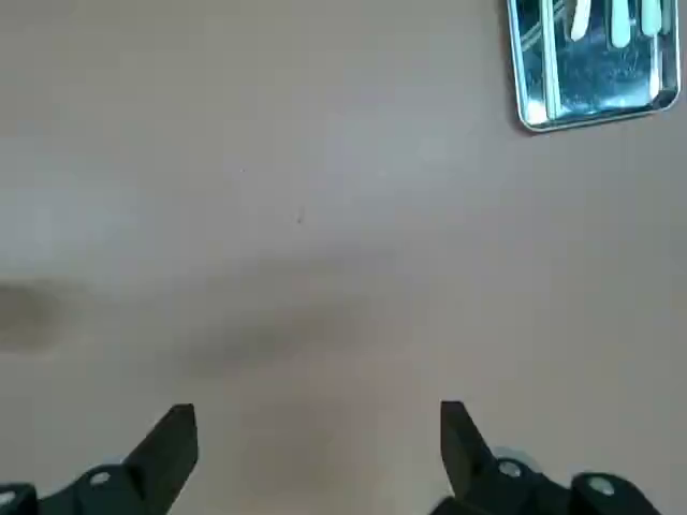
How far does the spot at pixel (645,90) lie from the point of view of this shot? 537 mm
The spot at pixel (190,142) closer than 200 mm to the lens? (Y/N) N
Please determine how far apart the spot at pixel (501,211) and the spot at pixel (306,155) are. 278 mm
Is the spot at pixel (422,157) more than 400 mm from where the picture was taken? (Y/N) Y
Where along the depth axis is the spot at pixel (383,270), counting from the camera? 583 mm
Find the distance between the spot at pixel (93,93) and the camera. 560 mm
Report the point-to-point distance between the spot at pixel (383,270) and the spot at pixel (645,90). 414 mm
